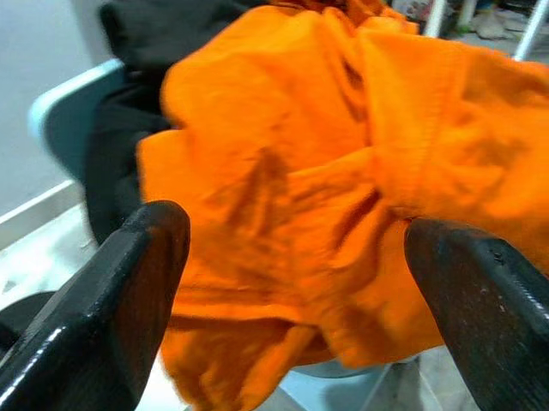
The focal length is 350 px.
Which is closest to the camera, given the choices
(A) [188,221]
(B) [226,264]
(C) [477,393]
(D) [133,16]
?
(C) [477,393]

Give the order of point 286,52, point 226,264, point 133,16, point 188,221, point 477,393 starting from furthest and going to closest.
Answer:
point 133,16 → point 286,52 → point 226,264 → point 188,221 → point 477,393

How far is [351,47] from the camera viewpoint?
250 mm

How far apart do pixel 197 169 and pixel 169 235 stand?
94mm

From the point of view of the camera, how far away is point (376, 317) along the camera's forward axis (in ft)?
0.64

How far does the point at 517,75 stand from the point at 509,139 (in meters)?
0.04

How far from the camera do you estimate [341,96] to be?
0.22 m

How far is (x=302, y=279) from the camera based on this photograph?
187mm

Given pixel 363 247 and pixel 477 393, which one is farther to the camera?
pixel 363 247

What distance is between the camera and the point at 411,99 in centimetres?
19.6

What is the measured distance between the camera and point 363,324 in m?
0.20

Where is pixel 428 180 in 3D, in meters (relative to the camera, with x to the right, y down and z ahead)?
(0.070, -0.012, 0.163)

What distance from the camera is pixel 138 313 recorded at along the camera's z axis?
67 mm

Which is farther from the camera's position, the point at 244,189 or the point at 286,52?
the point at 286,52

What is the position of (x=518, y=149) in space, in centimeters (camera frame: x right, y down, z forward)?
(11.9, -2.8, 17.3)

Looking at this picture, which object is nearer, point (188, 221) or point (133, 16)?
point (188, 221)

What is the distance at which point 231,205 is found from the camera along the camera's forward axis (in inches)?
6.53

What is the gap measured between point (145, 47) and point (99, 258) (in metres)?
0.28

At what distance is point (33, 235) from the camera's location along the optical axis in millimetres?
1045

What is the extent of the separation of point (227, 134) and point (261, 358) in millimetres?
132

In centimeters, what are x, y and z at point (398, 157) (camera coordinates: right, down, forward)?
(6.0, -2.4, 17.5)

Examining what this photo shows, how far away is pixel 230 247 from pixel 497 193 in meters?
0.13

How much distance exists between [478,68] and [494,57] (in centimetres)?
1.3
